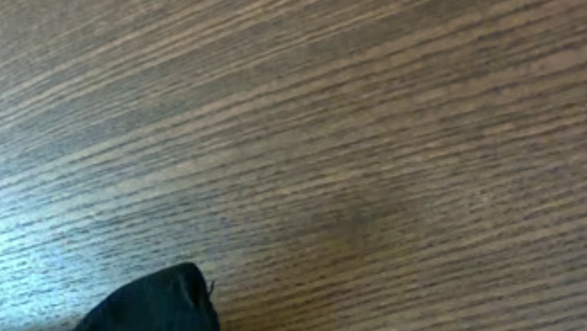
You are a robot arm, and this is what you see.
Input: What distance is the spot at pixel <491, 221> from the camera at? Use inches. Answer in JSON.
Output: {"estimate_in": 5.6}
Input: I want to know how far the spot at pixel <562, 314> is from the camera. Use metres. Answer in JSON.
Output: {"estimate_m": 0.138}
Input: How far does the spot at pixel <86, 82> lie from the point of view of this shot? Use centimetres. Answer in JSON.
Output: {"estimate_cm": 16.2}
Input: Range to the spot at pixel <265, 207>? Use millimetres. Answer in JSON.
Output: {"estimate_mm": 151}
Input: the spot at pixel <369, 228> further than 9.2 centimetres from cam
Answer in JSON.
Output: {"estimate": true}
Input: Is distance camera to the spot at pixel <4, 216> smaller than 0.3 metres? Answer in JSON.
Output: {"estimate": true}
